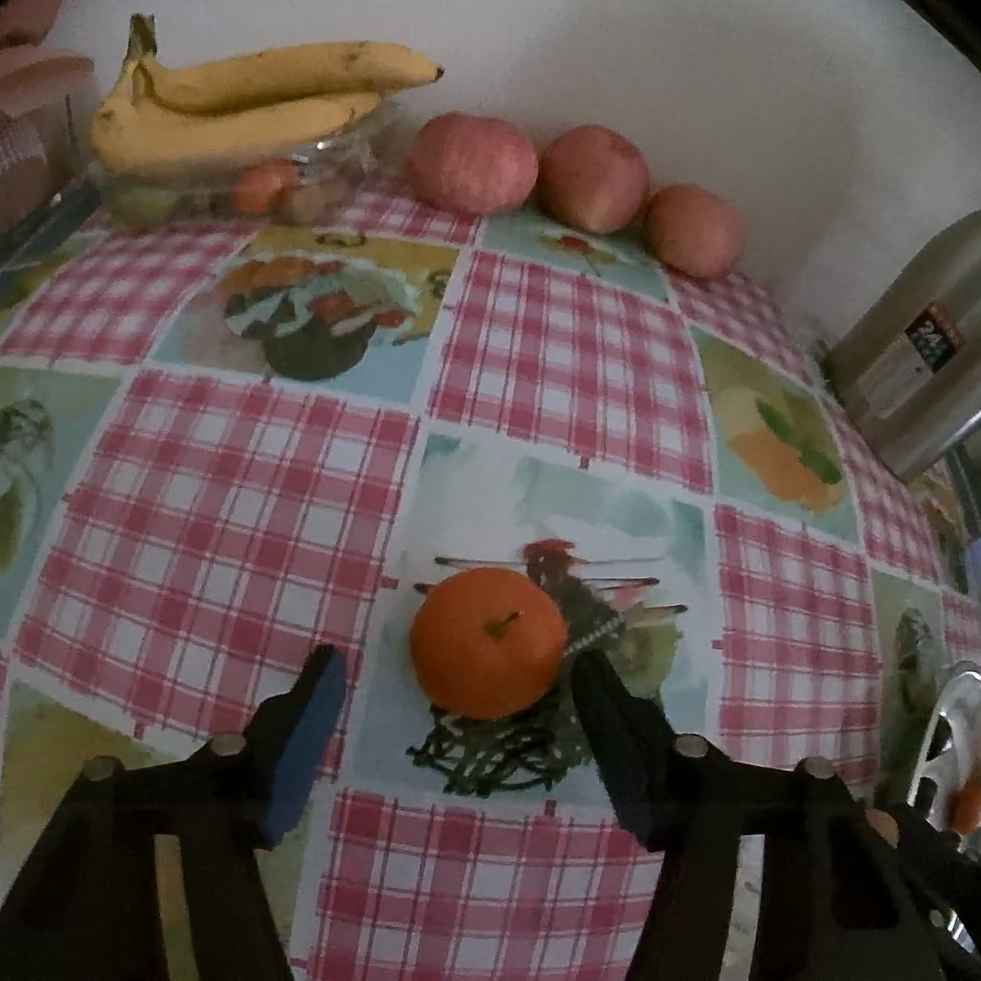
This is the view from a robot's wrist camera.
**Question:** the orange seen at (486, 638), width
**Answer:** Close to 3.8 centimetres.

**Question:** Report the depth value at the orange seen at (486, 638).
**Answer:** It's 10.4 centimetres away.

